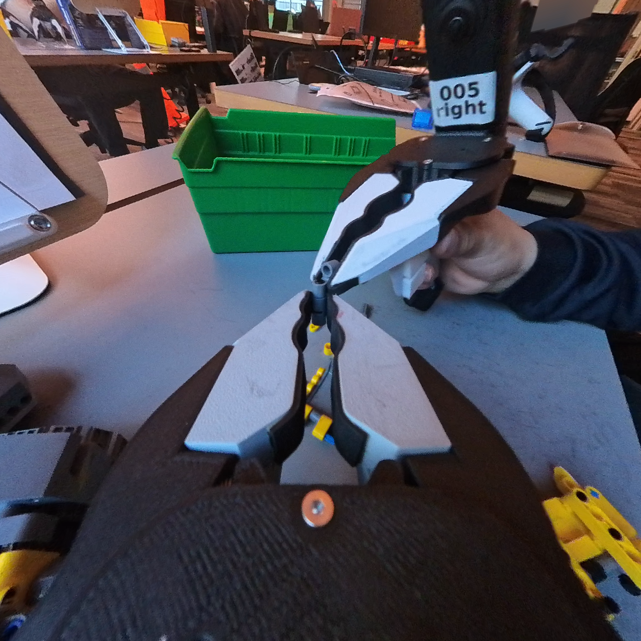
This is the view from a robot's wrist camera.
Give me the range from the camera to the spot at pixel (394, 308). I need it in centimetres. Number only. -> 27.1
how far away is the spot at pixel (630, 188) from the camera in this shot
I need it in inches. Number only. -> 105.0
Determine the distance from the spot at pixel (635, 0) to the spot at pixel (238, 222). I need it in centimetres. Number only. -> 385.9
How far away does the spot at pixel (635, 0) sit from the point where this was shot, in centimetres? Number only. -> 205.8
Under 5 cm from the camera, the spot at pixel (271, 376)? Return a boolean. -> false
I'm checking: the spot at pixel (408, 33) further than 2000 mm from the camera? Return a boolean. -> false
